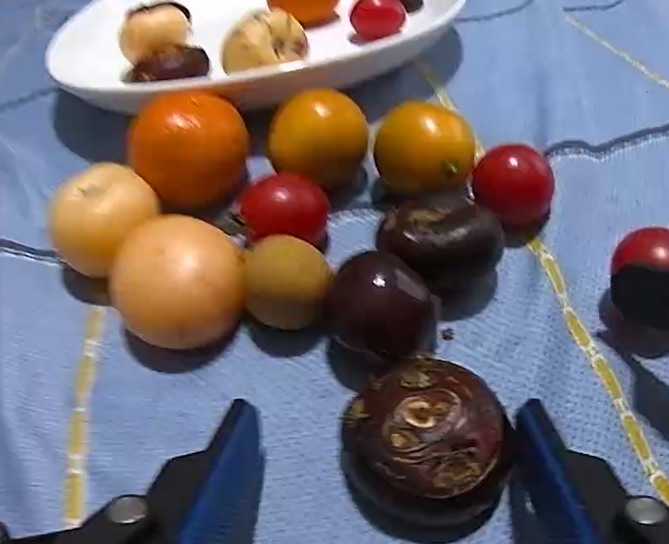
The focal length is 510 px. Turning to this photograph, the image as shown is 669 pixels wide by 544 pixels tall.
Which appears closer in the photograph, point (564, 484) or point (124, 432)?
point (564, 484)

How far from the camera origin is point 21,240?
192 mm

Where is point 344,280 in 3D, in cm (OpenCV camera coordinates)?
(0.3, 0.2, 13.8)

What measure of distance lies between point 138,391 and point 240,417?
5.1 cm

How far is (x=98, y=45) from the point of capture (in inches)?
11.28

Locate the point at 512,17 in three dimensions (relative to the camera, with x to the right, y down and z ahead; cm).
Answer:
(11.8, -17.5, 30.6)

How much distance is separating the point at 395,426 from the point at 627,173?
0.163 m

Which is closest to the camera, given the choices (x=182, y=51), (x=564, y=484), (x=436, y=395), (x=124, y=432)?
(x=564, y=484)

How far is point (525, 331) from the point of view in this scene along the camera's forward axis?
0.149 m

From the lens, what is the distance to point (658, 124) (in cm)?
22.2

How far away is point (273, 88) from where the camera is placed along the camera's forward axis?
20.2cm

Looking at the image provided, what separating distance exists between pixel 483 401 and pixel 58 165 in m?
0.229

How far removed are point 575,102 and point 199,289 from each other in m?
0.206

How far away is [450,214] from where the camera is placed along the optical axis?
152 mm

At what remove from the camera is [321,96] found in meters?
0.184

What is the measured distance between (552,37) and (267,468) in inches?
11.44

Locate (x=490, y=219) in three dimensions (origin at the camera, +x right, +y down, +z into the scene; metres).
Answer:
(0.047, -0.016, 0.150)

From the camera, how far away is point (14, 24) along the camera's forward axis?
1.409 ft

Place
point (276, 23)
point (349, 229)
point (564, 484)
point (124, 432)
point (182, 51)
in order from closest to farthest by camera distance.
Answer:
point (564, 484) → point (124, 432) → point (349, 229) → point (276, 23) → point (182, 51)

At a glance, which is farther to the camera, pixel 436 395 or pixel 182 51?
pixel 182 51

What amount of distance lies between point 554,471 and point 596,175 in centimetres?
15.2

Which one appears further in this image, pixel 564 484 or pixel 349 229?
pixel 349 229

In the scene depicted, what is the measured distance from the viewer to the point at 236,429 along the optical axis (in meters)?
0.107
